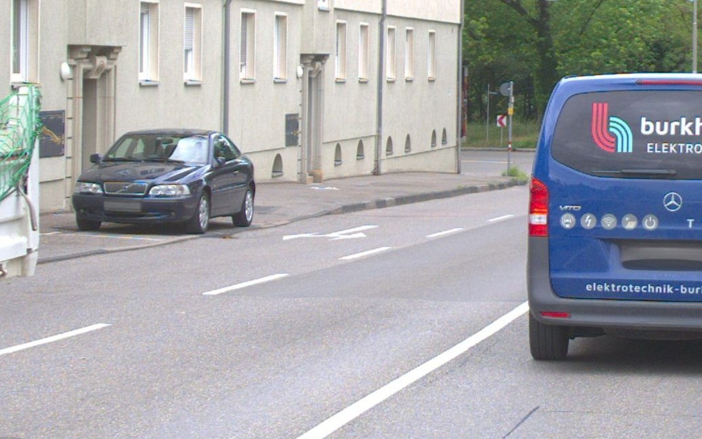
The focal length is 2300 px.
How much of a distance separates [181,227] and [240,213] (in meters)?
0.85

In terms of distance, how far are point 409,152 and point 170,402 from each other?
50.4m

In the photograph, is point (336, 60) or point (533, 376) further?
point (336, 60)

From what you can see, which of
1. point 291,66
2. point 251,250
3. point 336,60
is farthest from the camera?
point 336,60

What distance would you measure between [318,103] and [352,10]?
4138mm

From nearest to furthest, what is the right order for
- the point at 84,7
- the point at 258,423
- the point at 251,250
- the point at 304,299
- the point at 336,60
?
the point at 258,423
the point at 304,299
the point at 251,250
the point at 84,7
the point at 336,60

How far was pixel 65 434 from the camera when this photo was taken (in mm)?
11125

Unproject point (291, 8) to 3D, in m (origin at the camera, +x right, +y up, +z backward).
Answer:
(-1.28, 4.46, -48.91)

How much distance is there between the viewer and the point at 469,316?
60.4ft

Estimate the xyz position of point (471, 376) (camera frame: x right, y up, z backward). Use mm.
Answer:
(728, -943, -13958)

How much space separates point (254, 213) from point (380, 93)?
2528 cm

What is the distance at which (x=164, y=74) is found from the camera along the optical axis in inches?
1599

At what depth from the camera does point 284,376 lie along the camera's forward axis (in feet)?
45.2

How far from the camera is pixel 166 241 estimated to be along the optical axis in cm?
2921

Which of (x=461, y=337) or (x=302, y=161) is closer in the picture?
(x=461, y=337)

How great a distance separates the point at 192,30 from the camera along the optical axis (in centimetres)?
4156

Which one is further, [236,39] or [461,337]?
[236,39]

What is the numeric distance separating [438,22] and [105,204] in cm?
3686

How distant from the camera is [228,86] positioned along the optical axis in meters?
44.1

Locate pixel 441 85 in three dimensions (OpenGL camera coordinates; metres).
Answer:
(2.68, 3.95, -67.95)

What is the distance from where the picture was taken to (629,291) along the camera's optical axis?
1353 centimetres

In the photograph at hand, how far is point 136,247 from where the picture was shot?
2739cm

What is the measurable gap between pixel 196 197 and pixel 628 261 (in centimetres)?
1760
